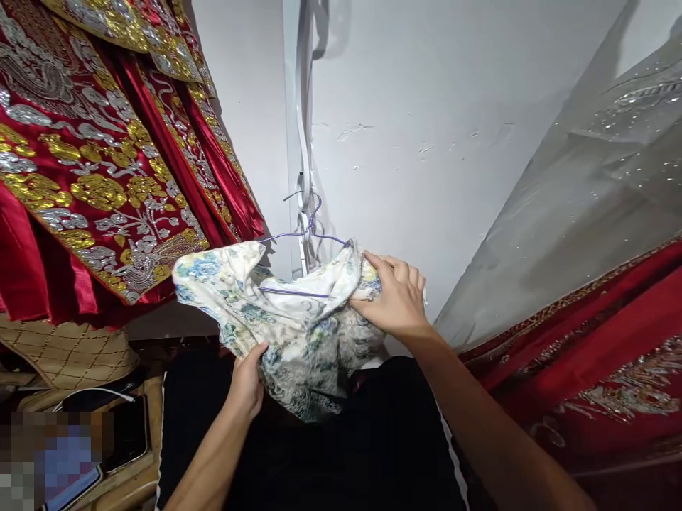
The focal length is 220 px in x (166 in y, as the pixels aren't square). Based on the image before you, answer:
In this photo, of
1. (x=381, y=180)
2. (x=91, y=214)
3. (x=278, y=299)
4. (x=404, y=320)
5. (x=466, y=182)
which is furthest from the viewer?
(x=466, y=182)

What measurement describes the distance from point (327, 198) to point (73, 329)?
547 millimetres

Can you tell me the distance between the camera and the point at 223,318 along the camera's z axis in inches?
12.84

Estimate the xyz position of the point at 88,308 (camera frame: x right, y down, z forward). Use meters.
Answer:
(-0.299, 0.084, 0.210)

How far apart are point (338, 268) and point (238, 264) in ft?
0.505

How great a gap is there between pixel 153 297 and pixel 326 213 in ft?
1.204

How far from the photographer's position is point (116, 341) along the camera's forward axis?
0.358 m

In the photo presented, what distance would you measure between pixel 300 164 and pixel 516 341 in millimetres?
634

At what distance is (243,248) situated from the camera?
319 millimetres

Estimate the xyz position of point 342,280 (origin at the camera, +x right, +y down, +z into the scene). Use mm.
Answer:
(-1, 49, 340)

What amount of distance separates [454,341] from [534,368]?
44.6cm

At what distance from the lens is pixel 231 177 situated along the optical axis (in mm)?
448

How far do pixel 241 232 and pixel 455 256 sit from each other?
56.3cm

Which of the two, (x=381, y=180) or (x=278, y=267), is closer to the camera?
(x=381, y=180)

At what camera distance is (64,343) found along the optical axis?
0.990ft

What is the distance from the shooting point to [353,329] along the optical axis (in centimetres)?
40.5

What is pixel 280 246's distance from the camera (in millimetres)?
778

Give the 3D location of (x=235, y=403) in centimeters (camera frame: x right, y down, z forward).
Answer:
(-14.5, 26.8, 28.7)

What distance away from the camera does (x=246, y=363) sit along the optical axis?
314 mm

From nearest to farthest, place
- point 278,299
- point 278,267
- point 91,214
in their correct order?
point 91,214 < point 278,299 < point 278,267

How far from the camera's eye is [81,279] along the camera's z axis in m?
0.200

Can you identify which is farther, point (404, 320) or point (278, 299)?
point (278, 299)

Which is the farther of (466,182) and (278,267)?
(278,267)
